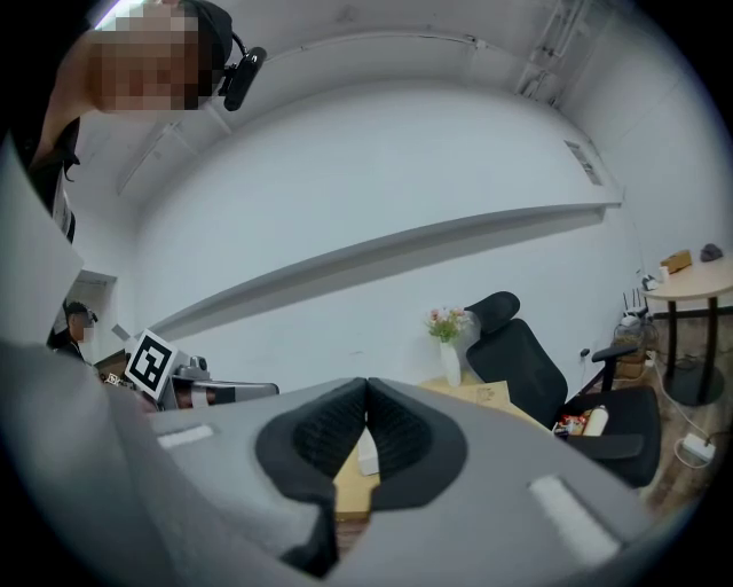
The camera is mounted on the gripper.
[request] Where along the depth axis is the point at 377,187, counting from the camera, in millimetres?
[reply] 823 mm
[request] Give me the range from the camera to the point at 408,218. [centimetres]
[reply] 79.0 cm
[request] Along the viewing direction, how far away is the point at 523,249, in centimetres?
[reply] 90.0 cm
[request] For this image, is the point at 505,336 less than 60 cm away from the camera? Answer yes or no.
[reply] no
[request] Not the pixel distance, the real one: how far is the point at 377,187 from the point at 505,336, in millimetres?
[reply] 1032 mm
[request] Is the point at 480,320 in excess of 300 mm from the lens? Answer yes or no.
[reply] yes
